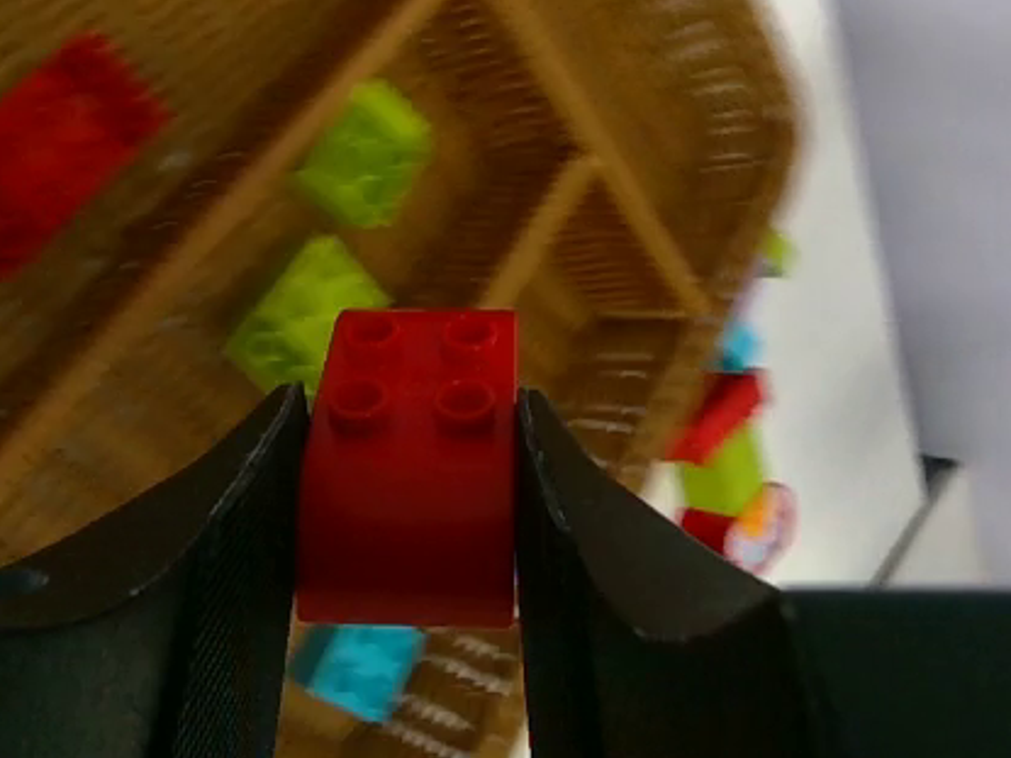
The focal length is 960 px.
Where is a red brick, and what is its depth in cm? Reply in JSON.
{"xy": [408, 466], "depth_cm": 13.0}
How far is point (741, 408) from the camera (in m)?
0.45
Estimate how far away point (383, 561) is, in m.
0.13
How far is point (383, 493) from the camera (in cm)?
12.7
